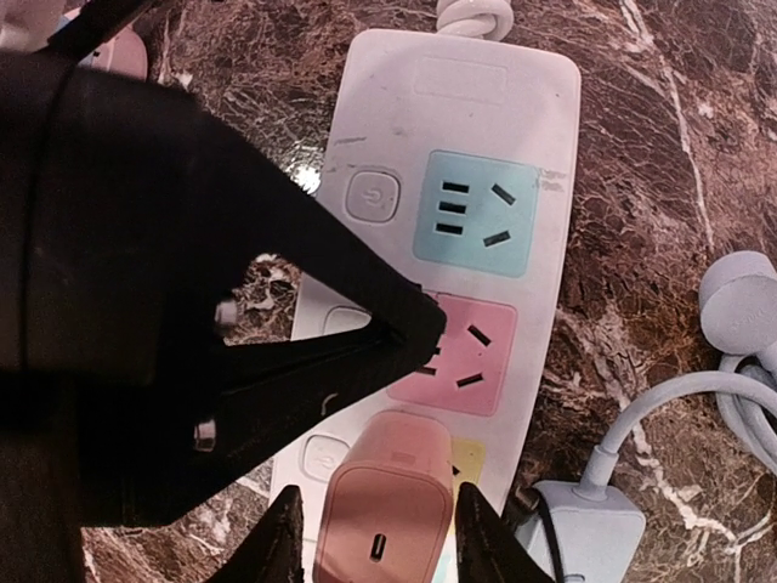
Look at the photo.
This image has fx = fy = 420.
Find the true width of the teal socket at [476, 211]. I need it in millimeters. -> 34
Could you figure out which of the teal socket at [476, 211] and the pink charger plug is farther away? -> teal socket
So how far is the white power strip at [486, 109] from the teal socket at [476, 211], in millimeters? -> 33
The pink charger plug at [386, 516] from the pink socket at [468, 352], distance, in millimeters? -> 54
